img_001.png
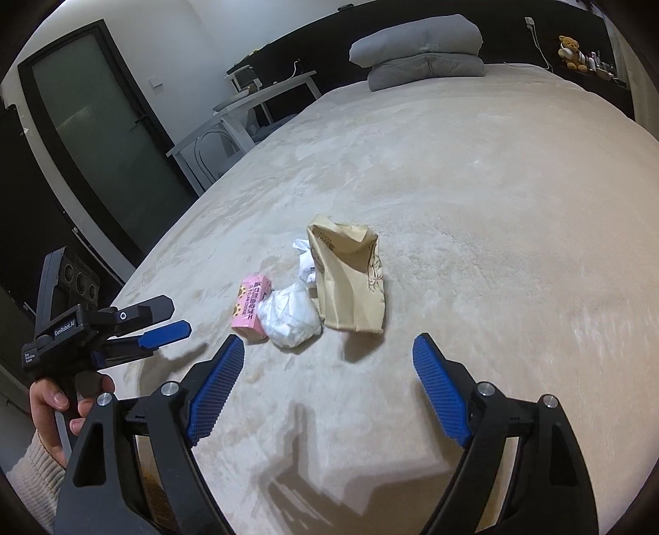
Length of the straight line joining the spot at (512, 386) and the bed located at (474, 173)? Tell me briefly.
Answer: Roughly 254 millimeters.
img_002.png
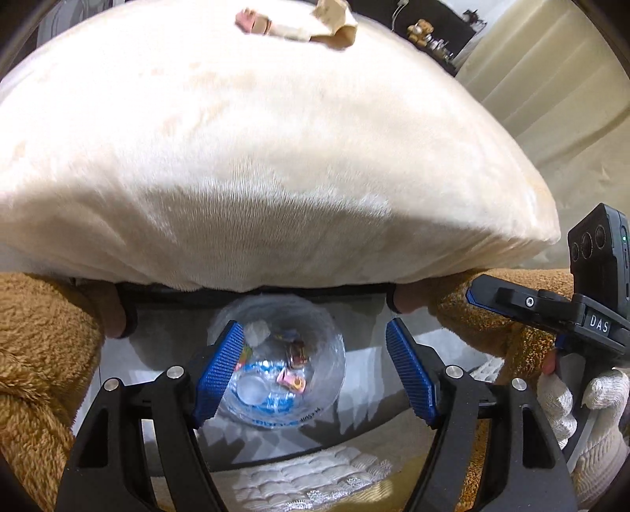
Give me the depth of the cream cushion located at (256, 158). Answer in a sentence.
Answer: The depth is 131 millimeters.
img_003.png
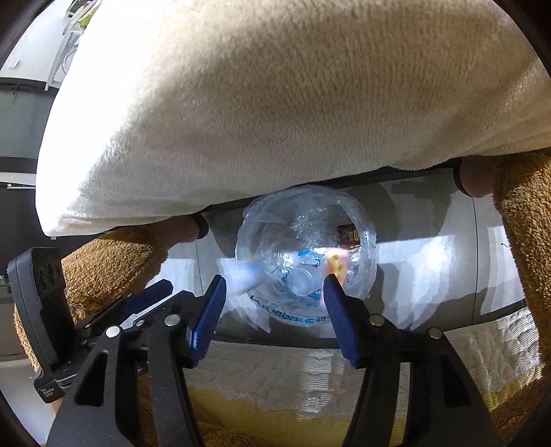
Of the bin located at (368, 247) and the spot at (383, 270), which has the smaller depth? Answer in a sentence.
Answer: The bin located at (368, 247) is closest.
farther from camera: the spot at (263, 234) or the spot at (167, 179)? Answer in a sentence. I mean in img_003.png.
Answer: I'd go with the spot at (263, 234).
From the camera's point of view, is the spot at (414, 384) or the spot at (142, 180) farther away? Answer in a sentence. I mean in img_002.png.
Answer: The spot at (142, 180) sits farther back.
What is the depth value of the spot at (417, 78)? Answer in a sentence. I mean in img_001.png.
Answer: I'd estimate 885 millimeters.
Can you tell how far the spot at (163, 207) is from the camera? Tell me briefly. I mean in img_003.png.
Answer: Maybe 188 millimeters.
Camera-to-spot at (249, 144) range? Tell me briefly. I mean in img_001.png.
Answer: Somewhere near 1012 millimeters.
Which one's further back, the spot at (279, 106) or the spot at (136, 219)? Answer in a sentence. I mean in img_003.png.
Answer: The spot at (136, 219) is the more distant one.
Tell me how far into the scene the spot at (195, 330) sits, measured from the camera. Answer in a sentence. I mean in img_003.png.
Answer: The spot at (195, 330) sits about 71 millimeters away.
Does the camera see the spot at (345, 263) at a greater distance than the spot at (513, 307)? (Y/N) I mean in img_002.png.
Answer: Y
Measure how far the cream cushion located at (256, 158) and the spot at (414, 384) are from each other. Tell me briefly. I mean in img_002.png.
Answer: 140 millimeters or so.
